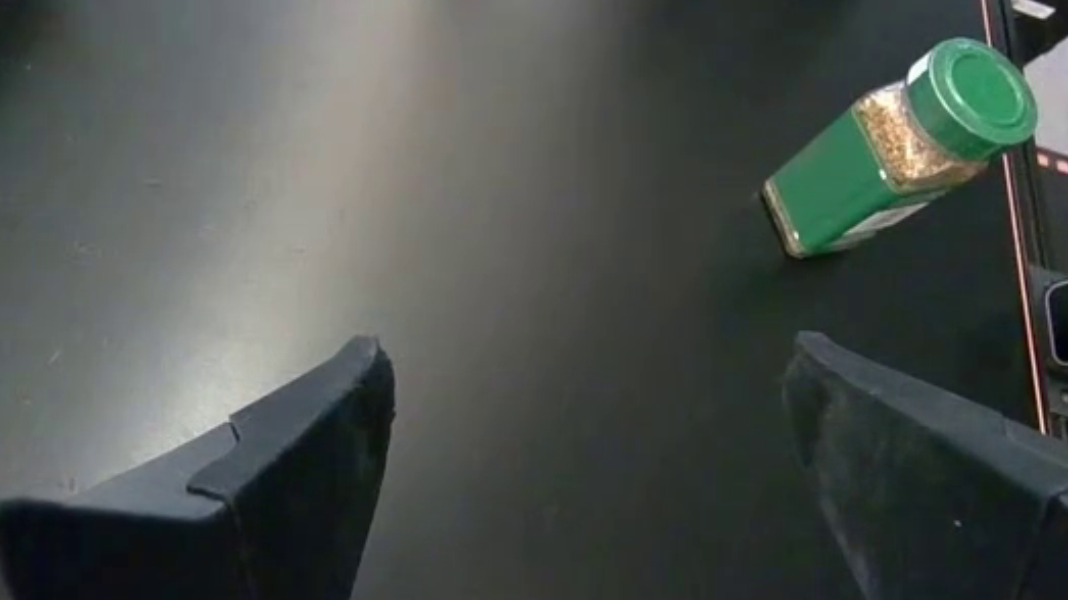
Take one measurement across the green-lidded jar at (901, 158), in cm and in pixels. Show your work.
True size ≈ 4.8 cm
Opposite edges: (860, 99), (930, 199)
Size in pixels = √((930 - 860)² + (199 - 99)²) = 122 px
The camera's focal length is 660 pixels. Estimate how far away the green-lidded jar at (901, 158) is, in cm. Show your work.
Distance = focal length · true size / size in pixels = 660 · 4.8 / 122 = 26.0 cm
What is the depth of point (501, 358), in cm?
26.6
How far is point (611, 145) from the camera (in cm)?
31.9
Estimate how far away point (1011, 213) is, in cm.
36.4
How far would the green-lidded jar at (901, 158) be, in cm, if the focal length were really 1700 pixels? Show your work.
Distance = focal length · true size / size in pixels = 1700 · 4.8 / 122 = 66.9 cm
